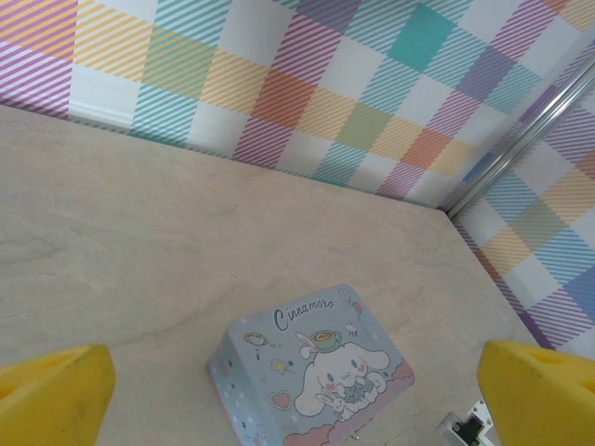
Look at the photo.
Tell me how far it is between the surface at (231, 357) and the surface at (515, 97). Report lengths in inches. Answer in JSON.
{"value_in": 30.3}
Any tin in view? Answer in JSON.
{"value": true}
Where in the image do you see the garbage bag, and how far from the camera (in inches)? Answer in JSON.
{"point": null, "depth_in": null}
